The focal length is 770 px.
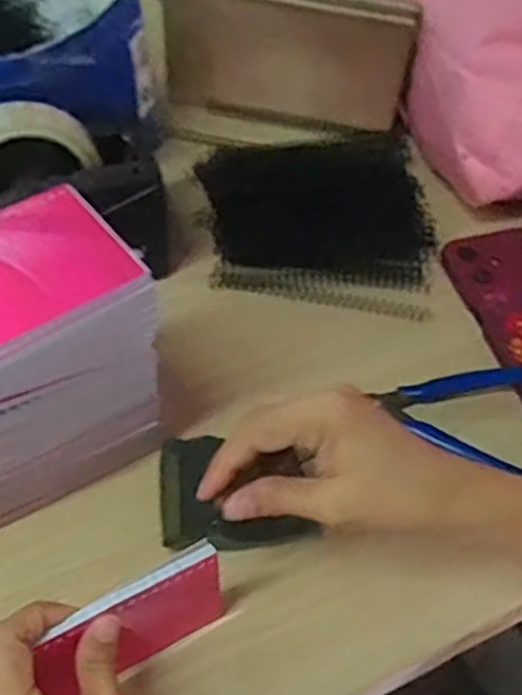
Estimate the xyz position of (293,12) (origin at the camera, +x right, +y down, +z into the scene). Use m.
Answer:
(0.025, -0.253, 0.647)

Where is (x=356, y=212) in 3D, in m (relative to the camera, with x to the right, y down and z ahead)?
(0.075, -0.102, 0.633)

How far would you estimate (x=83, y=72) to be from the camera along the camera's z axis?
1.858 ft

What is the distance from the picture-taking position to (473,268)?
2.020ft

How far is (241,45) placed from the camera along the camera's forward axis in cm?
67.7

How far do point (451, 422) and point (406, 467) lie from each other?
7.60 inches

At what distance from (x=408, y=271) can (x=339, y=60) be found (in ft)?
0.608

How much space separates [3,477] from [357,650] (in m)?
0.227

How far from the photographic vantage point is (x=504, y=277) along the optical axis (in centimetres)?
60.9

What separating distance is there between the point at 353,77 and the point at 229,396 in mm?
300

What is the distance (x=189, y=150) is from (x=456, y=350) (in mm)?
289

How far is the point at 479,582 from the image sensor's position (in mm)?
447

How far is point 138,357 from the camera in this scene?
1.376 feet

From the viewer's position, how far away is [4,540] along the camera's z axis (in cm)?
45.3

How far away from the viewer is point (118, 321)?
1.286ft

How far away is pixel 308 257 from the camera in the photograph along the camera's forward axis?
2.039 ft

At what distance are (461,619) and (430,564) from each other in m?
0.037

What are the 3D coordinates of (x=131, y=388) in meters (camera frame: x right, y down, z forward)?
(-0.073, 0.025, 0.430)
